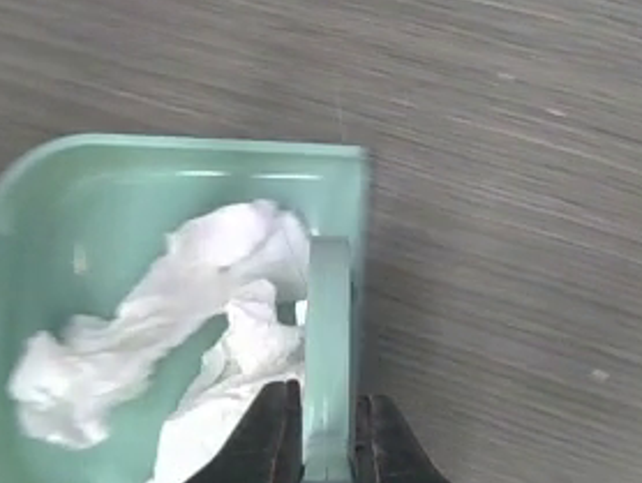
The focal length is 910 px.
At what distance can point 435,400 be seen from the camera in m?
0.303

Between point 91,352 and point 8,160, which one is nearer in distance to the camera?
point 91,352

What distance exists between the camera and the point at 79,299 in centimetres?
31.9

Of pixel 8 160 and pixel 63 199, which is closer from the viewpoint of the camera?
pixel 63 199

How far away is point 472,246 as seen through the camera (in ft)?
1.016

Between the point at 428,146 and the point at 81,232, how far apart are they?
12.5 cm

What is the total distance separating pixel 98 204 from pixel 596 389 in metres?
0.182

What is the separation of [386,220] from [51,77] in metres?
0.143

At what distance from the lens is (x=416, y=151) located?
320mm

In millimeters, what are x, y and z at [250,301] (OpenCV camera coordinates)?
(-23, 20, 296)

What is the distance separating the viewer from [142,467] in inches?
12.05

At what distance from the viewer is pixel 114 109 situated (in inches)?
13.68

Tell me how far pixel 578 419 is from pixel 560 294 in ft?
0.137

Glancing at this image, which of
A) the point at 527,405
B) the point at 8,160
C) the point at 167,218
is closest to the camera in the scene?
the point at 527,405

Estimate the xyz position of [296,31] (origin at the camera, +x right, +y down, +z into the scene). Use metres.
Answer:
(-0.009, -0.077, 0.338)

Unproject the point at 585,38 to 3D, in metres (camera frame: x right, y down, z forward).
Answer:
(0.092, -0.070, 0.315)

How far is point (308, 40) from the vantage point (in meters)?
0.336

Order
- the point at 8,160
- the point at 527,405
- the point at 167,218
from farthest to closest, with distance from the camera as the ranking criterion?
1. the point at 8,160
2. the point at 167,218
3. the point at 527,405

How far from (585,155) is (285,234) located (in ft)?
0.346

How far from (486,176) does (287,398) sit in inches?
7.66

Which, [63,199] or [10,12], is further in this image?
[10,12]

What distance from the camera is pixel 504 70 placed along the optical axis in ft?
1.046

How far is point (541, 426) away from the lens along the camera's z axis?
0.965ft
